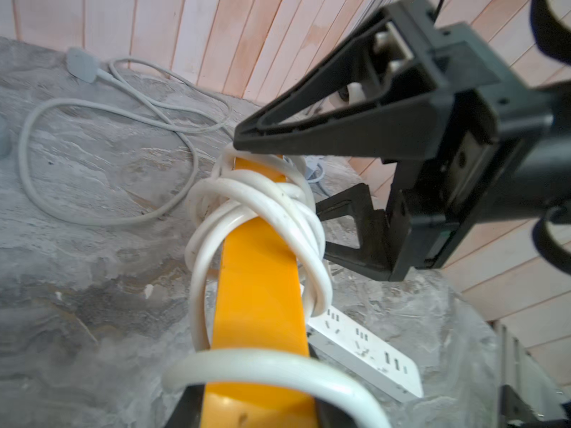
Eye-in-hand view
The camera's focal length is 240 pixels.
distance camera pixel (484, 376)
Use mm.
I'd say 427 millimetres.
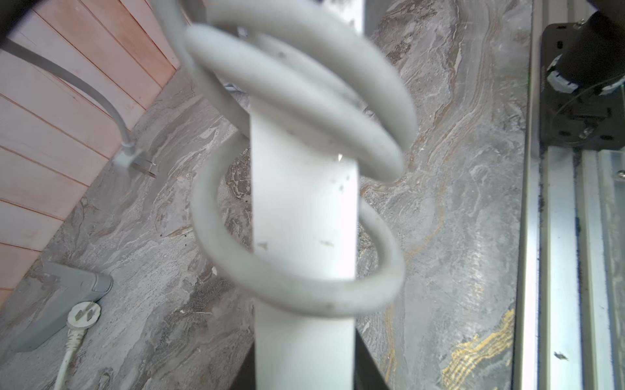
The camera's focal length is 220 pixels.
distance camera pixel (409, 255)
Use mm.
I'd say 248 millimetres.
